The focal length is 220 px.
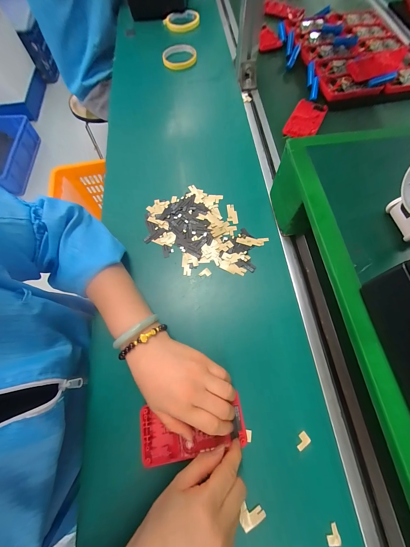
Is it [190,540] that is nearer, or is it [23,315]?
[190,540]

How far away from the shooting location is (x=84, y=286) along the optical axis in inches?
11.79

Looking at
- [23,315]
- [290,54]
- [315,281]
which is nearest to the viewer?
[23,315]

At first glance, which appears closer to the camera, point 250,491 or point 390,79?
point 390,79

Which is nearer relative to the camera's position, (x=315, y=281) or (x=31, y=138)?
(x=315, y=281)

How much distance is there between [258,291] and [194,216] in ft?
1.465

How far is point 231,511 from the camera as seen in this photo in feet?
0.671

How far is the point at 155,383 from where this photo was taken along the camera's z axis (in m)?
0.233

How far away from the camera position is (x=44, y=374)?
217 millimetres

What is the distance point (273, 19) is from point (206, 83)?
0.230 m

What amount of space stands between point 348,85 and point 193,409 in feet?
2.151

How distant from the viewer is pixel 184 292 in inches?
32.67

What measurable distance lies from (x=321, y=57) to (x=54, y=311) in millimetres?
720

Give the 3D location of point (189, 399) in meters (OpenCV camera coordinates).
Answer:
(-0.016, 0.129, 0.224)

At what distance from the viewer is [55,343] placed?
26.2 centimetres

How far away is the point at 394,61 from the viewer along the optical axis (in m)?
0.454

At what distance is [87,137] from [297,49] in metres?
1.579

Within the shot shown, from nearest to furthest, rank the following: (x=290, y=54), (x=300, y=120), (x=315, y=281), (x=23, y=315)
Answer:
(x=23, y=315) < (x=315, y=281) < (x=300, y=120) < (x=290, y=54)

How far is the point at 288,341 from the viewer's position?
0.724 m

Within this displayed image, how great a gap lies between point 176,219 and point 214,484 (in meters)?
0.344

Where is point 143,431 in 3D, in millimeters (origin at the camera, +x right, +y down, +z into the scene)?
(-73, 186, 259)

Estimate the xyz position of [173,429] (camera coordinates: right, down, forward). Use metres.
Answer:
(-0.034, 0.170, 0.239)

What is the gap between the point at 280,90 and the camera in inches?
20.28
